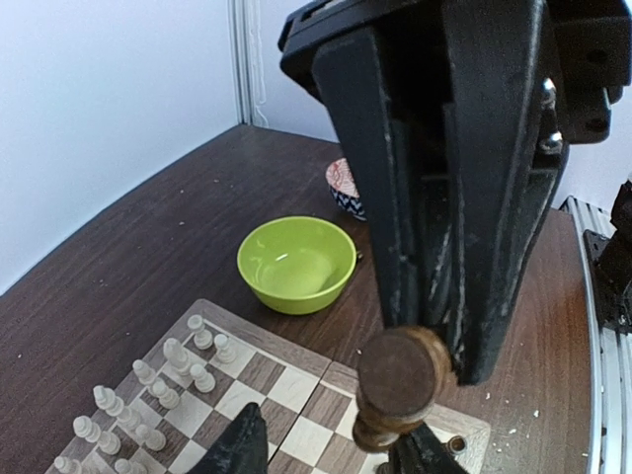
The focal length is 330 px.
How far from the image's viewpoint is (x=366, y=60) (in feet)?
0.21

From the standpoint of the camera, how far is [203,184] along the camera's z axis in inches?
20.00

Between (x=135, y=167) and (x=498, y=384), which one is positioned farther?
(x=135, y=167)

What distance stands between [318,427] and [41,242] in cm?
48.8

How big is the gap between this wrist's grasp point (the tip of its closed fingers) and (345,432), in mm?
148

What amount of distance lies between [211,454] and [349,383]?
0.20 meters

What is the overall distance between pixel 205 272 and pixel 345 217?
195 millimetres

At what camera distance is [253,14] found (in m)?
0.60

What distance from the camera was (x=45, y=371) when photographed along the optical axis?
0.25 m

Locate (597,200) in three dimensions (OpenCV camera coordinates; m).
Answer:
(0.532, -0.088, 0.496)

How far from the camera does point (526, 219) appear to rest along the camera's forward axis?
0.233 ft

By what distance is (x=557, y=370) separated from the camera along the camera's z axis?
0.880 ft

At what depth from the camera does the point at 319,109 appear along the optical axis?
0.66 meters

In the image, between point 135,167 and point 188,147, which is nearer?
point 135,167

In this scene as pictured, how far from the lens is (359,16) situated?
0.212 ft

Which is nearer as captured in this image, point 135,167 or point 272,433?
point 272,433

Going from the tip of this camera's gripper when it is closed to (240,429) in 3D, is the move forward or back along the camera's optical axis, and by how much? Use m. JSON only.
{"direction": "back", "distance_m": 0.018}

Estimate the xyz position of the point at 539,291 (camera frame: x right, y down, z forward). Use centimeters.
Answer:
(26.3, 5.6, 34.8)

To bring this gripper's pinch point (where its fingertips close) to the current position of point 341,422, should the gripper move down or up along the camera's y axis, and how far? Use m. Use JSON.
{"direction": "down", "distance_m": 0.076}

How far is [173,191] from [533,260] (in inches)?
21.56

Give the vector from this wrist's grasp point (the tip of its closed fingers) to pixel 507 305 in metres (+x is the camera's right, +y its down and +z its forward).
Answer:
(0.036, -0.041, -0.033)

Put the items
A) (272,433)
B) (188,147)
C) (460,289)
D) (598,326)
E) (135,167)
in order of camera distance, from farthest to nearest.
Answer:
(188,147), (135,167), (598,326), (272,433), (460,289)

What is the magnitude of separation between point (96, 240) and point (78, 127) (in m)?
0.18

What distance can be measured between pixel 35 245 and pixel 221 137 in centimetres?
42.0

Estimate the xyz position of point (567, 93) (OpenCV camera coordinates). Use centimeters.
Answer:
(6.5, -4.1, 6.6)

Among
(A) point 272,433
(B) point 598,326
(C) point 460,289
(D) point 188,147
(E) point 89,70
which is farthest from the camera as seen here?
(D) point 188,147

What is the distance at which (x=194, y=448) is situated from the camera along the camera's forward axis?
0.20m
